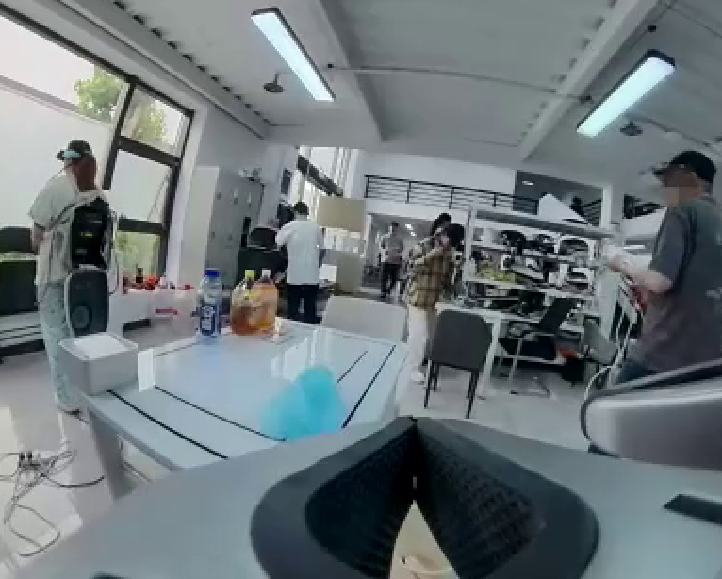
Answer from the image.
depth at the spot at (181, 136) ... 125 inches
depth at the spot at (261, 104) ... 138 inches
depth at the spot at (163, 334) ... 111 inches
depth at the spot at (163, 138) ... 116 inches
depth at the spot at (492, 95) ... 92 inches
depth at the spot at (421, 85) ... 99 inches
